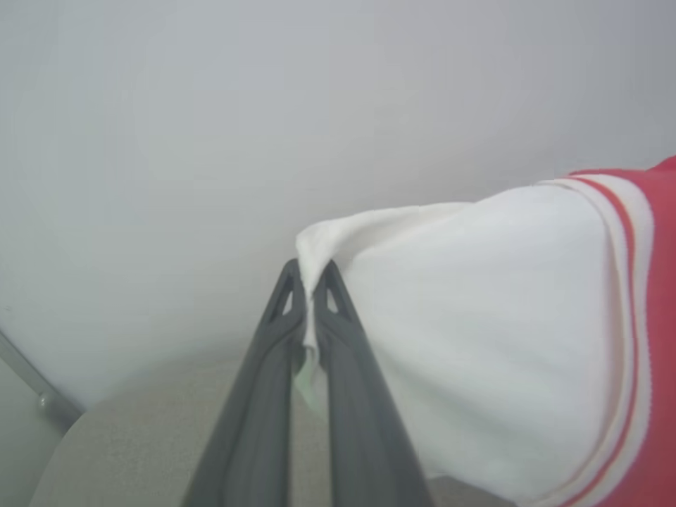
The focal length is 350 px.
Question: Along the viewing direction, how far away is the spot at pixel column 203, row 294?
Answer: The camera is 0.584 m from the spot at pixel column 203, row 294.

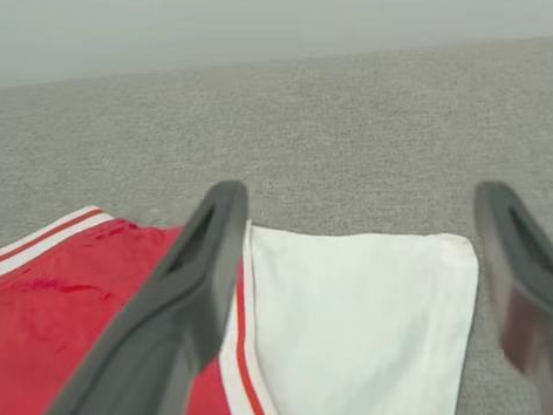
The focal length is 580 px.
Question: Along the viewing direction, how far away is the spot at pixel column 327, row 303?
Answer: The camera is 0.272 m from the spot at pixel column 327, row 303.

